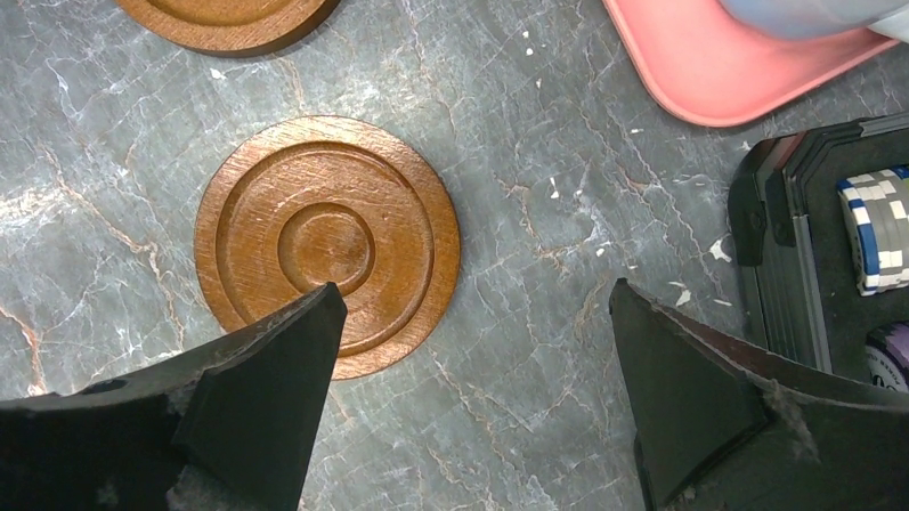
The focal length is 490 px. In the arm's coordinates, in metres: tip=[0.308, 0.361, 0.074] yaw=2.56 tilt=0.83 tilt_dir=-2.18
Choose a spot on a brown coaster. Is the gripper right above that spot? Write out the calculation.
Brown coaster: pixel (327, 209)
Spot straight below the gripper: (472, 269)
Offset right in the picture ≈ -0.060 m
Offset up in the picture ≈ 0.025 m
Picture right, in the arm's axes = (cos(yaw), sin(yaw)) = (cos(2.56), sin(2.56)) = (-0.836, 0.549)
Picture up, in the arm's axes = (-sin(yaw), cos(yaw)) = (-0.549, -0.836)
Move = offset right · picture right + offset up · picture up = -0.060 · (-0.836, 0.549) + 0.025 · (-0.549, -0.836) = (0.036, -0.054) m
Target = tip + move = (0.308, 0.361) + (0.036, -0.054) = (0.344, 0.307) m
Length of the move = √(0.036² + (-0.054)²) = 0.065 m
Lined up (within 0.02 m)? 0.065 ≥ 0.02, so no
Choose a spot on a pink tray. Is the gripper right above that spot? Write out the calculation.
Pink tray: pixel (723, 72)
Spot straight below the gripper: (472, 269)
Offset right in the picture ≈ 0.105 m
Offset up in the picture ≈ 0.083 m
Picture right, in the arm's axes = (cos(yaw), sin(yaw)) = (cos(2.56), sin(2.56)) = (-0.836, 0.549)
Picture up, in the arm's axes = (-sin(yaw), cos(yaw)) = (-0.549, -0.836)
Move = offset right · picture right + offset up · picture up = 0.105 · (-0.836, 0.549) + 0.083 · (-0.549, -0.836) = (-0.133, -0.012) m
Target = tip + move = (0.308, 0.361) + (-0.133, -0.012) = (0.175, 0.349) m
Length of the move = √((-0.133)² + (-0.012)²) = 0.134 m
Lined up (within 0.02 m)? 0.134 ≥ 0.02, so no
